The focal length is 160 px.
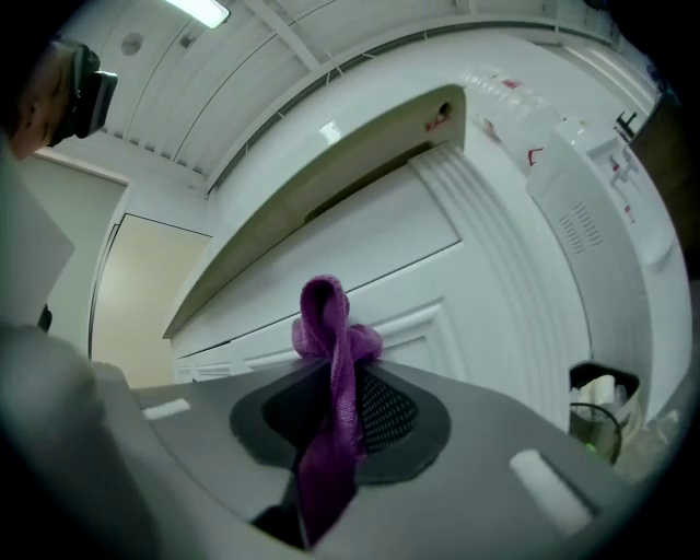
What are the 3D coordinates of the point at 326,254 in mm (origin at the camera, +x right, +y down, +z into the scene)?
(-23, -22, 162)

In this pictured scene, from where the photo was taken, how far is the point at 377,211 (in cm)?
14.5

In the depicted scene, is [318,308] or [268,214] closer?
[318,308]

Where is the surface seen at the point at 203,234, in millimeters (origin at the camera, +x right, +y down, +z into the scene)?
(-1404, -405, 1265)

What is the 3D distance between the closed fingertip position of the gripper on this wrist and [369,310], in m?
0.040

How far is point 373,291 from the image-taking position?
12.7 centimetres

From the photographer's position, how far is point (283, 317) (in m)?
0.175

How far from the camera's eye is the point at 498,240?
97 millimetres

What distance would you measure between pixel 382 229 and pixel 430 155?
0.292 ft

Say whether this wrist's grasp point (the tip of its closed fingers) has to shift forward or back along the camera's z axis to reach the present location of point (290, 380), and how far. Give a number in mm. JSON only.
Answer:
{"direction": "back", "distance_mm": 39}

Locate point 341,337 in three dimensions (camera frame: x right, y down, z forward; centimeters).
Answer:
(-0.4, 3.5, 9.2)

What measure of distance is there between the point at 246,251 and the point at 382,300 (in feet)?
0.585

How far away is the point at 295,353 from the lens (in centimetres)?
14.9

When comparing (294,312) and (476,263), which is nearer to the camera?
(476,263)

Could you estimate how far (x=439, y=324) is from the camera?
104 millimetres

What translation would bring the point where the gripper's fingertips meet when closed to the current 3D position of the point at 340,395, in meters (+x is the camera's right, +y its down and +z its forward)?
(0.002, 0.017, -0.022)

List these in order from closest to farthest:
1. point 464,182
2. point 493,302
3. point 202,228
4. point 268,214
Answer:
point 493,302
point 464,182
point 268,214
point 202,228

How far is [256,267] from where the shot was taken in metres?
0.212

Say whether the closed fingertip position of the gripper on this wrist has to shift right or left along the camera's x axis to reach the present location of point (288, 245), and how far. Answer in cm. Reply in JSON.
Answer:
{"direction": "left", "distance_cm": 6.6}

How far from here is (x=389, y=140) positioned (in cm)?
11.6

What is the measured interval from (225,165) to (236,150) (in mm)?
251

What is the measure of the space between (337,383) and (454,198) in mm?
159

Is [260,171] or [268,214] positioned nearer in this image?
[268,214]

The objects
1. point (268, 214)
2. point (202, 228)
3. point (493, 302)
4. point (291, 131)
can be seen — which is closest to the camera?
point (493, 302)

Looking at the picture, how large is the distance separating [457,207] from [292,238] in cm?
17.2

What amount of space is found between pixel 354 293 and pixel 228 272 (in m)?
0.209

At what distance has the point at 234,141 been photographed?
53.11 inches
